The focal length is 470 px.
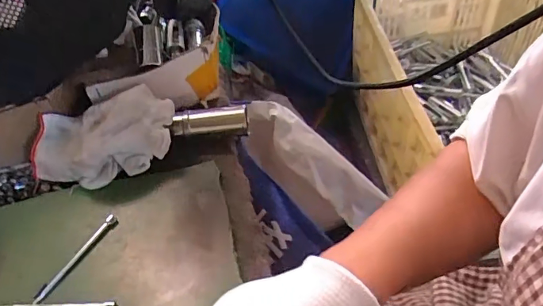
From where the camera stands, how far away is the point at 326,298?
0.25 m

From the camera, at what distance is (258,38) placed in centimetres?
90.0

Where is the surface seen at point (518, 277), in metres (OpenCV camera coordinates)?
(0.136, 0.068, 0.263)

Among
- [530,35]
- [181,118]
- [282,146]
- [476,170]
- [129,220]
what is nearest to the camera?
[476,170]

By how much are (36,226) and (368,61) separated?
0.62 metres

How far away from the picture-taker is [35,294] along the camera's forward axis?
353 mm

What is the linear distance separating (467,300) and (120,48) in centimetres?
41.6

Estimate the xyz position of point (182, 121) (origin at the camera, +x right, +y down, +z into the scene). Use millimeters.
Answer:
(-82, -29, 432)

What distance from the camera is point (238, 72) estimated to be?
3.155 ft

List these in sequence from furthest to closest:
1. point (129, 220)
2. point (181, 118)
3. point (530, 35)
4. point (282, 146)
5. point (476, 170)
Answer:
point (530, 35)
point (282, 146)
point (181, 118)
point (129, 220)
point (476, 170)

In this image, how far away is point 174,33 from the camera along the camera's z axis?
1.553ft

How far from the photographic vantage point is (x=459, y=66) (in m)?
0.91

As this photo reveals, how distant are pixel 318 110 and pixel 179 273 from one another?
2.288 feet

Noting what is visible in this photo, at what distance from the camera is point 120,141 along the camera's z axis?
38.6 centimetres

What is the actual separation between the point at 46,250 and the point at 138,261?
8.1 cm

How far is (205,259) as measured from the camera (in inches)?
13.94

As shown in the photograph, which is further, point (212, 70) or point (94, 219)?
point (212, 70)

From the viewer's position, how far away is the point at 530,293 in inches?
9.87

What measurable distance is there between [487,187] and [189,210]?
22.7cm

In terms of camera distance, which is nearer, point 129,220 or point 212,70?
point 129,220

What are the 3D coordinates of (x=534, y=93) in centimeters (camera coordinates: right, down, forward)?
(16.2, -3.6, 29.0)

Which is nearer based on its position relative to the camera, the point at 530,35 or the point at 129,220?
the point at 129,220

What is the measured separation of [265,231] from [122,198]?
267 millimetres
